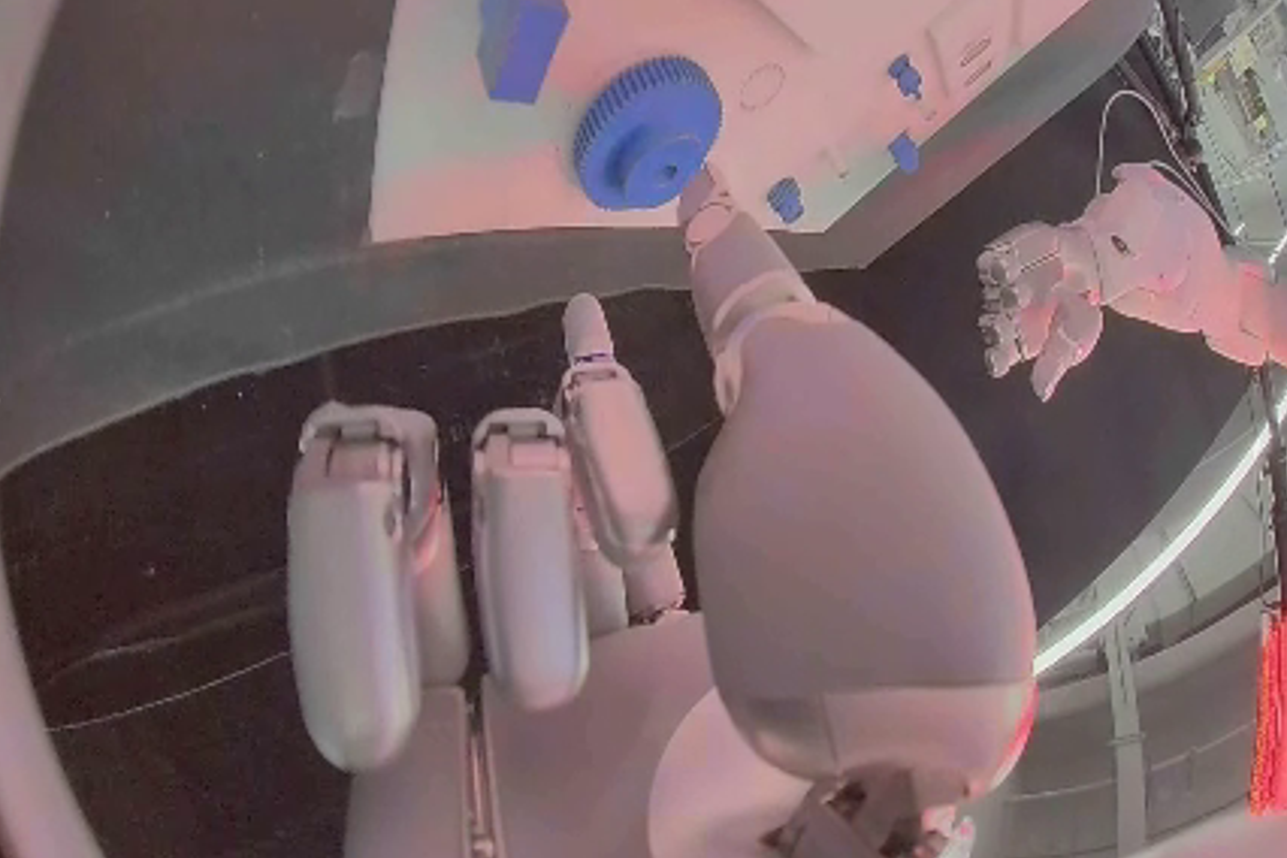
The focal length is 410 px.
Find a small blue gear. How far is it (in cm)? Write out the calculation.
Location: (654, 125)
Edge pixels: (588, 195), (707, 75)
Apparent span = sqrt((707 - 588)**2 + (195 - 75)**2) = 169 px
Real span ~ 5.6 cm
Distance from the camera = focal length * real span / apparent span = 410 * 5.6 / 169 = 13.6 cm
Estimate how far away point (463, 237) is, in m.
0.151
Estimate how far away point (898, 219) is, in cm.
53.9
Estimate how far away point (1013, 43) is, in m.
0.206
